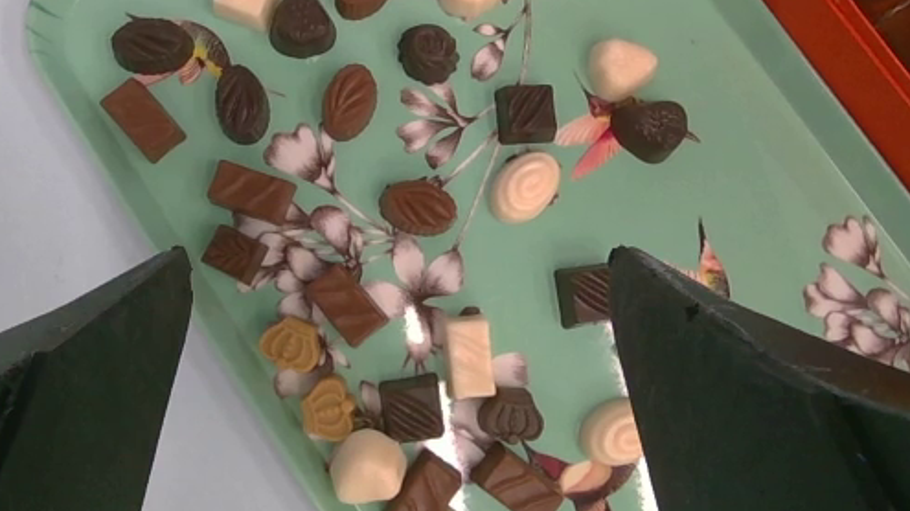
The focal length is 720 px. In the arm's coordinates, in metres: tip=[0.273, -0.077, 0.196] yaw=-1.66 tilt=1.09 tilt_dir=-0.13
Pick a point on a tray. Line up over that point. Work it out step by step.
Tray: pixel (809, 225)
Where the gripper would land: (374, 300)
Gap right in the image ≈ 0.214 m
Gap up in the image ≈ 0.035 m
Image right, in the arm's axes = (cos(yaw), sin(yaw)) = (cos(-1.66), sin(-1.66)) = (-0.089, -0.996)
Image up, in the arm's axes = (-sin(yaw), cos(yaw)) = (0.996, -0.089)
Move = gap right × image right + gap up × image up = 0.214 × (-0.089, -0.996) + 0.035 × (0.996, -0.089) = (0.016, -0.216) m
Target = tip + move = (0.273, -0.077) + (0.016, -0.216) = (0.289, -0.293) m
Length of the move = √(0.016² + (-0.216)²) = 0.217 m
Lined up already (within 0.02 m)? 0.217 ≥ 0.02, so no
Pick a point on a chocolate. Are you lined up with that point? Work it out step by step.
Chocolate: pixel (131, 102)
Where the gripper would land: (374, 300)
Gap right in the image ≈ -0.108 m
Gap up in the image ≈ 0.088 m
Image right, in the arm's axes = (cos(yaw), sin(yaw)) = (cos(-1.66), sin(-1.66)) = (-0.089, -0.996)
Image up, in the arm's axes = (-sin(yaw), cos(yaw)) = (0.996, -0.089)
Move = gap right × image right + gap up × image up = -0.108 × (-0.089, -0.996) + 0.088 × (0.996, -0.089) = (0.097, 0.100) m
Target = tip + move = (0.273, -0.077) + (0.097, 0.100) = (0.370, 0.023) m
Length of the move = √(0.097² + 0.100²) = 0.139 m
Lined up (within 0.02 m)? 0.139 ≥ 0.02, so no
